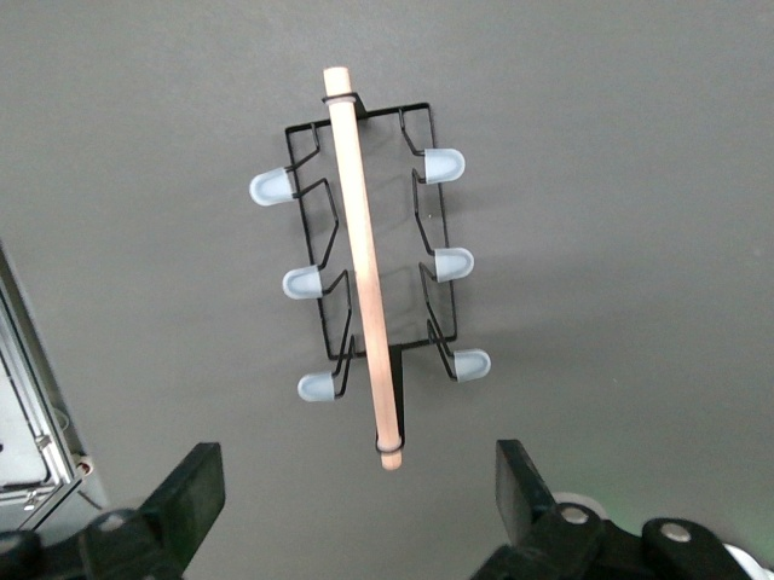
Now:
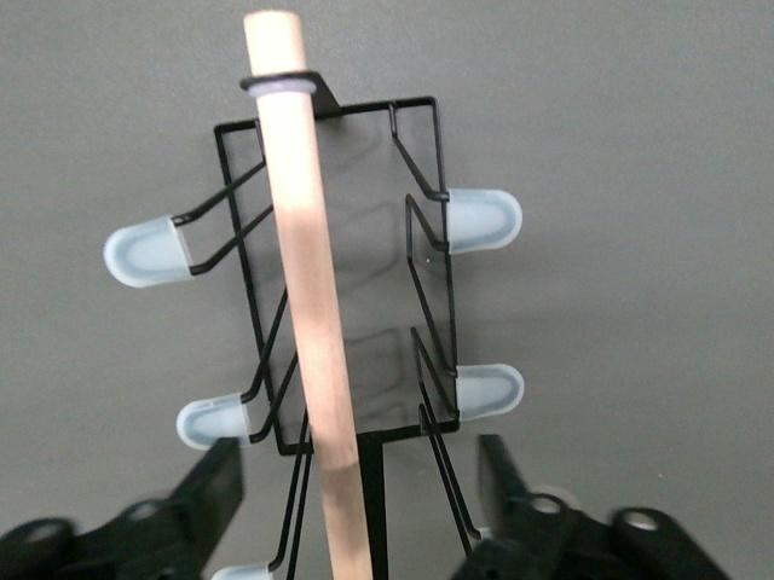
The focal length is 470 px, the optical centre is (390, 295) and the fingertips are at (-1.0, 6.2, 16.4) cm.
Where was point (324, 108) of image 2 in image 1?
[356, 113]
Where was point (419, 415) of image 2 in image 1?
[427, 329]
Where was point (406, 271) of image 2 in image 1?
[415, 225]
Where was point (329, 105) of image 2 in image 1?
[361, 111]
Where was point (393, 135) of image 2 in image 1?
[402, 130]
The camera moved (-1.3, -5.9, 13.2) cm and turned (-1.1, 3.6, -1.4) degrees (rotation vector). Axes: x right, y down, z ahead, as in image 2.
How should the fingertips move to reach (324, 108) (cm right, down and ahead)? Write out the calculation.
Same point in image 1: (356, 113)
Lens distortion: small
Without the rotation = (356, 113) rotated by (1.1, -3.6, 1.4) degrees = (330, 100)
Disparity in y = 100 − 108 = -8 px, too small to triangulate
Depth by eye ≈ 26.2 cm
Right of the camera = (x − centre x) × depth / focal length = (324 − 390) × 26.2 / 470 = -3.7 cm
Down from the camera = (y − centre y) × depth / focal length = (108 − 295) × 26.2 / 470 = -10.4 cm
Offset = (right, down, depth) − fingertips = (-3.7, -10.4, 26.2) − (-1.0, 6.2, 16.4) = (-2.7, -16.6, 9.8) cm
Between the fingers? no
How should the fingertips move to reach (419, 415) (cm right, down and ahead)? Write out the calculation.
Same point in image 1: (427, 329)
Lens distortion: small
Without the rotation = (427, 329) rotated by (1.1, -3.6, 1.4) degrees = (397, 320)
Disparity in y = 320 − 415 = -95 px
Pixels from centre = 320 − 295 = 25 px
Depth = (focal length × move down − pixels from centre × move ahead) / disparity = (470 × (-5.9) − 25 × 13.2) / (-95) = (-2773 − 330) / (-95) = -3103 / (-95) = 32.7 cm
Right of the camera = (x − centre x) × depth / focal length = (419 − 390) × 32.7 / 470 = 2.0 cm
Down from the camera = (y − centre y) × depth / focal length = (415 − 295) × 32.7 / 470 = 8.3 cm
Offset = (right, down, depth) − fingertips = (2.0, 8.3, 32.7) − (-1.0, 6.2, 16.4) = (3.0, 2.1, 16.3) cm
Between the fingers? no
